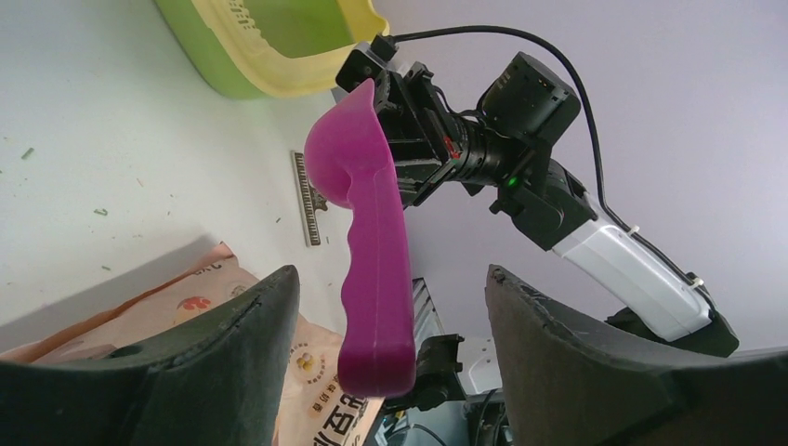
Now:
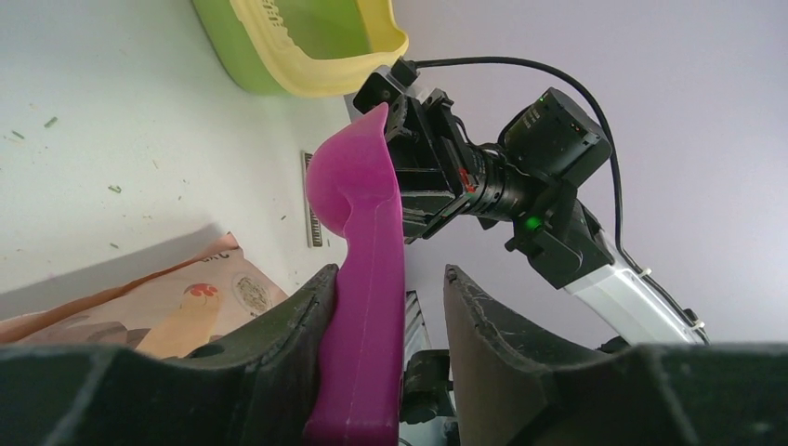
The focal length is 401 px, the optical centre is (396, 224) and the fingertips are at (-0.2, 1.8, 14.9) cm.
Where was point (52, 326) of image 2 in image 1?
[48, 355]
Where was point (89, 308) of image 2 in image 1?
[83, 334]
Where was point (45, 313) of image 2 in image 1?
[41, 343]
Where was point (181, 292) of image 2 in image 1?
[174, 307]
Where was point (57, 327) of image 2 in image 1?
[52, 355]
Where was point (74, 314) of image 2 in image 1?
[69, 341]
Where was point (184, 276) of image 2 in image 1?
[176, 291]
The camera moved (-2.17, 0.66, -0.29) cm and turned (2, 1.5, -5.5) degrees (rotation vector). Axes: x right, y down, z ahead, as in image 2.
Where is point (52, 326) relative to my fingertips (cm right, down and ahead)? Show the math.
Same point in image 1: (48, 355)
Lens distortion: small
Without the rotation = (48, 355) rotated by (-2, -1.5, 5.5) degrees = (13, 338)
Shift in x = 13 - 52 = -39 px
Pixels from centre = 13 - 396 = -383 px
Depth = (focal length * move right - pixels from centre * move ahead) / shift = (401 * (-2.17) - (-383) * (-0.29)) / (-39) = (-870.17 - 111.07) / (-39) = -981.24 / (-39) = 25.2 cm
Right of the camera ~ -21.9 cm
Down from the camera ~ 6.5 cm
Offset = (right, down, depth) - fingertips = (-21.9, 6.5, 25.2) - (-0.2, 1.8, 14.9) = (-21.7, 4.7, 10.3) cm
Is that point where the fingertips would close? no
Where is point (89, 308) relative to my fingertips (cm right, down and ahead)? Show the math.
Same point in image 1: (83, 334)
Lens distortion: small
Without the rotation = (83, 334) rotated by (-2, -1.5, 5.5) degrees = (53, 320)
Shift in x = 53 - 89 = -36 px
Pixels from centre = 53 - 396 = -343 px
Depth = (focal length * move right - pixels from centre * move ahead) / shift = (401 * (-2.17) - (-343) * (-0.29)) / (-36) = (-870.17 - 99.47) / (-36) = -969.64 / (-36) = 26.9 cm
Right of the camera ~ -20.8 cm
Down from the camera ~ 5.8 cm
Offset = (right, down, depth) - fingertips = (-20.8, 5.8, 26.9) - (-0.2, 1.8, 14.9) = (-20.6, 4.0, 12.0) cm
Is that point where the fingertips would close? no
